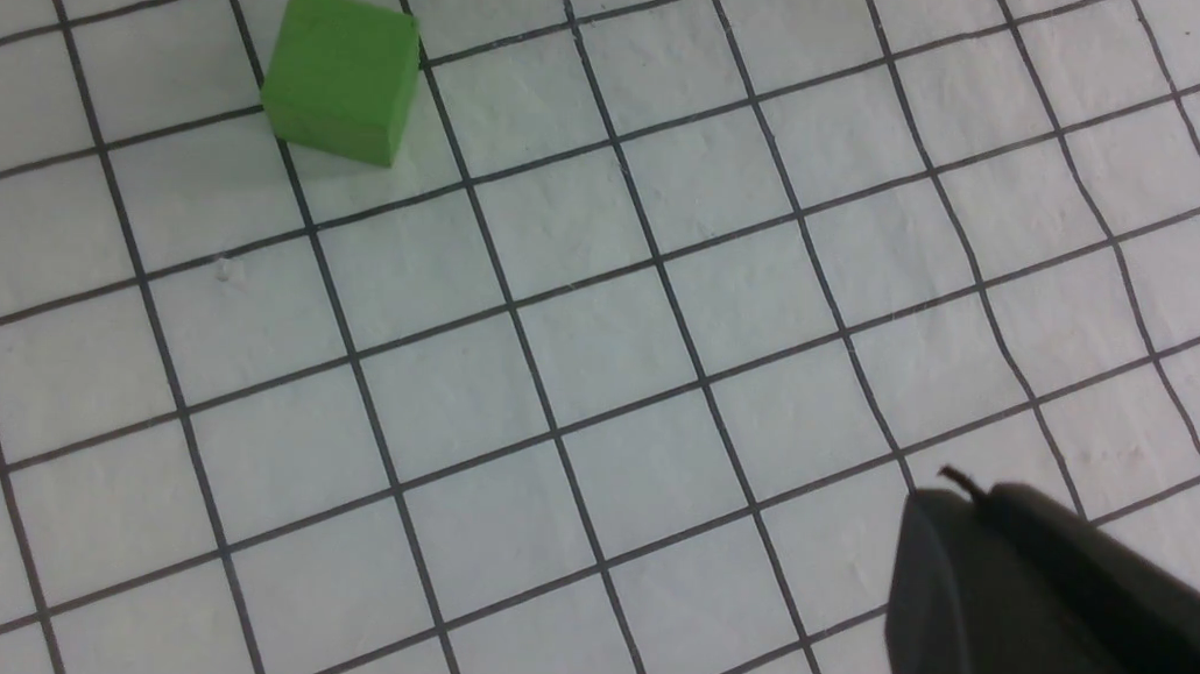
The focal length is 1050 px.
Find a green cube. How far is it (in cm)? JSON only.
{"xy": [339, 73], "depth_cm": 28.5}
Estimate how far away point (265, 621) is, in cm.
28.8
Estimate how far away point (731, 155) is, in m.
0.337
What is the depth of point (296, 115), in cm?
29.0
